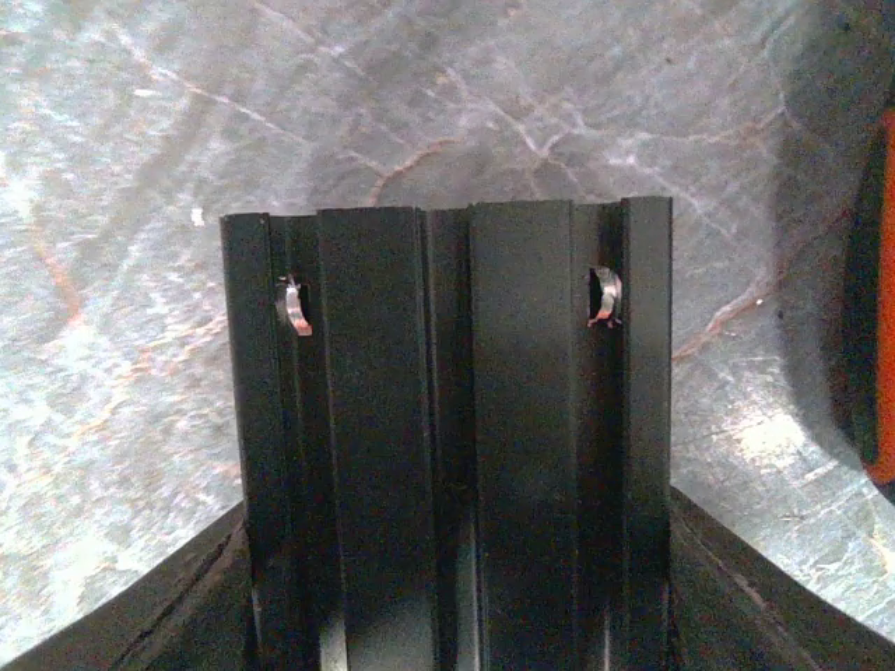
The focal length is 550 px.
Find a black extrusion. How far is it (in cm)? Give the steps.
Position in the image: (455, 448)
Opposite edges: (240, 440), (668, 433)
Apparent size = sqrt((668 - 240)**2 + (440 - 433)**2) = 428 px
Actual size ~ 6.0 cm
Depth = focal length * actual size / apparent size = 550 * 6.0 / 428 = 7.7 cm
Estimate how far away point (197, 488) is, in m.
0.11
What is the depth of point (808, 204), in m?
0.09
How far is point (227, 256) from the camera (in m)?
0.07
